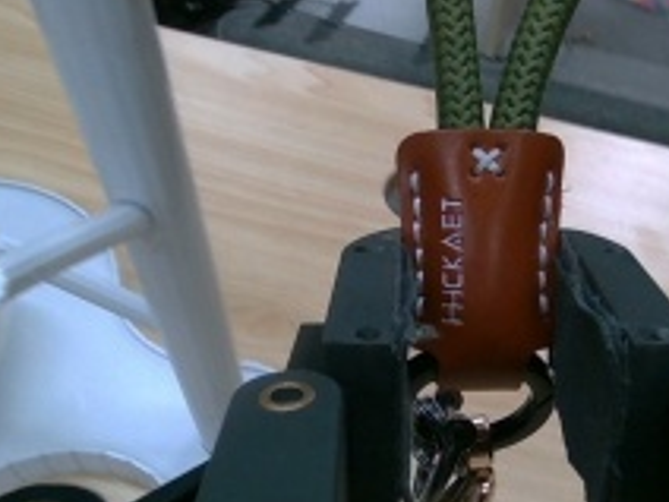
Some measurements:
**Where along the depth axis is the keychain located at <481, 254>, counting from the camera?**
3 inches

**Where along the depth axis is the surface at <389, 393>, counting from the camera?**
3 inches

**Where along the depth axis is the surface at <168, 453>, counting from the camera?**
10 inches

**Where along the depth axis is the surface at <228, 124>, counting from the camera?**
16 inches

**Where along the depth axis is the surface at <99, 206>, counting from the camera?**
14 inches

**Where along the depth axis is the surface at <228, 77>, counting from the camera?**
17 inches

